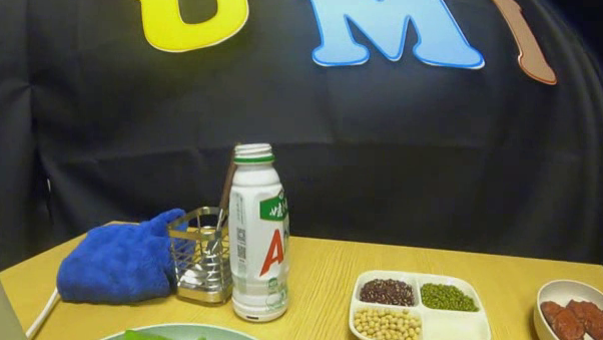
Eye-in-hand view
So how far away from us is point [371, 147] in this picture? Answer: The depth is 65.1 centimeters.
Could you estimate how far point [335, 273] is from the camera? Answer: Roughly 44.0 centimeters.
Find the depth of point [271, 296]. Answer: Maybe 31.8 centimeters.
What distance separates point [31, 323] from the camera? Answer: Looks like 25.2 centimeters.
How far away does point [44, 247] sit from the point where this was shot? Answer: Maybe 81.3 centimeters.
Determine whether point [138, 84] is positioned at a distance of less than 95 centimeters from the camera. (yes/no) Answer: Yes
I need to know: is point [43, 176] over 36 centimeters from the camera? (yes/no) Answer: Yes
